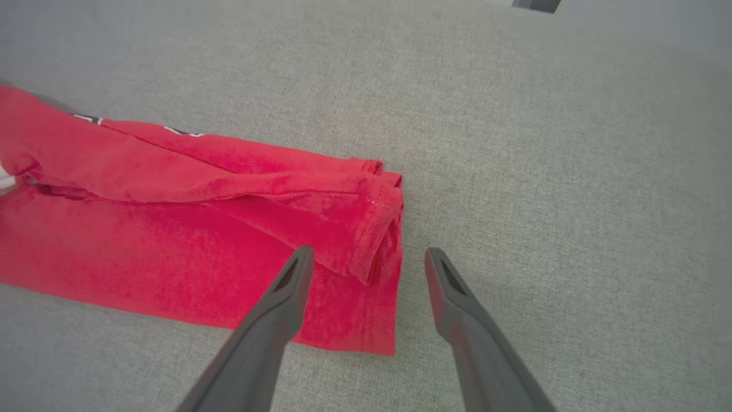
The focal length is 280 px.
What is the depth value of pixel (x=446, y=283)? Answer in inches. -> around 3.5 inches
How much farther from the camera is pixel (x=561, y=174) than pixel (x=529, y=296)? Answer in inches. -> around 1.0 inches
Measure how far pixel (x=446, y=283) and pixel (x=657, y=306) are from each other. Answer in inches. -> around 6.9 inches
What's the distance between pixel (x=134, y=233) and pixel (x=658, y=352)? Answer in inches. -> around 12.9 inches
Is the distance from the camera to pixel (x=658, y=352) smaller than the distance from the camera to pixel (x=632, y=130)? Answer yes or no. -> yes
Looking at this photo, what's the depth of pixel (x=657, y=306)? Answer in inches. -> around 6.4 inches
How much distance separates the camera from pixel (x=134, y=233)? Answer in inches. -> around 6.8 inches
